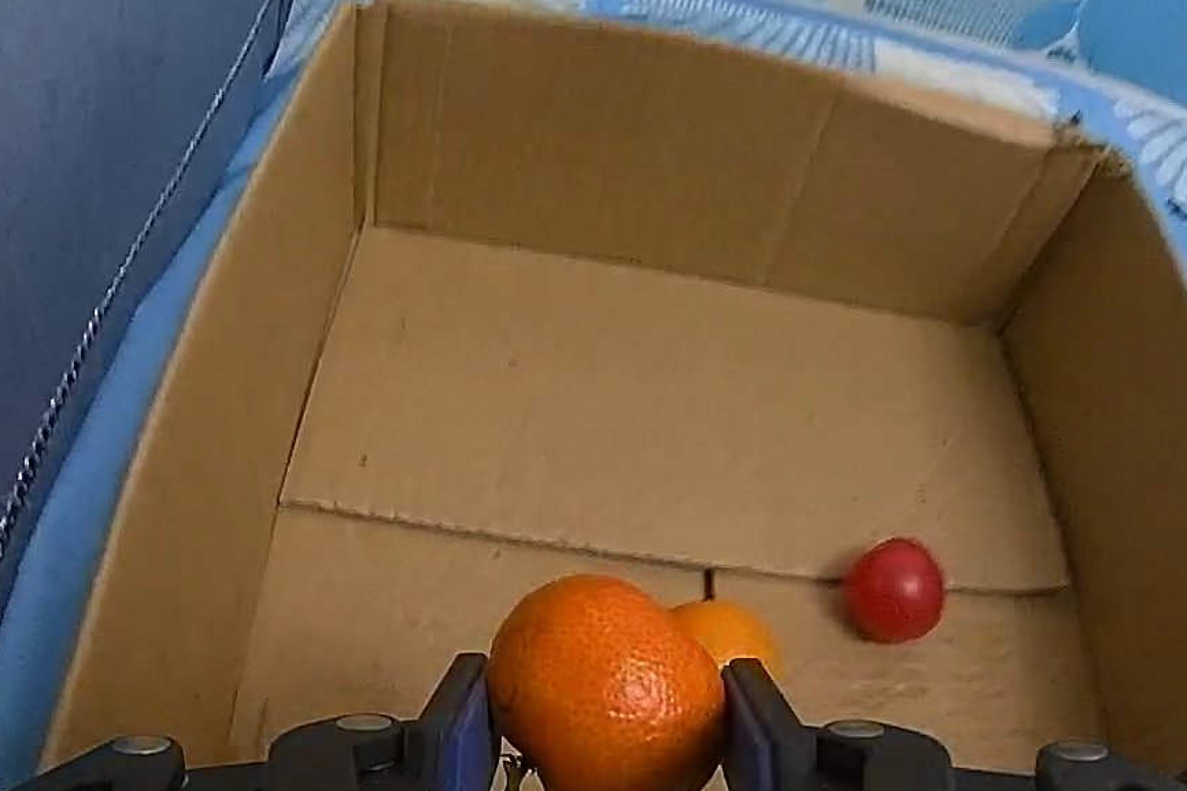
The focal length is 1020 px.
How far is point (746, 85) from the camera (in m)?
0.331
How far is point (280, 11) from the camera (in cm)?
49.6
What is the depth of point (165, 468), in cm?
19.6
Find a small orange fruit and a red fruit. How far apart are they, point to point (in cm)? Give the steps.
Small orange fruit: pixel (607, 695), depth: about 13.1 cm
Red fruit: pixel (897, 584), depth: about 29.7 cm
Gap across the image: about 8.6 cm
Depth gap = 29.7 - 13.1 = 16.6 cm
Total distance = sqrt(gap across the image^2 + depth gap^2) = sqrt(8.6^2 + 16.6^2) = 18.7 cm
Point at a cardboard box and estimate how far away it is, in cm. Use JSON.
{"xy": [546, 300], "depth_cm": 37.2}
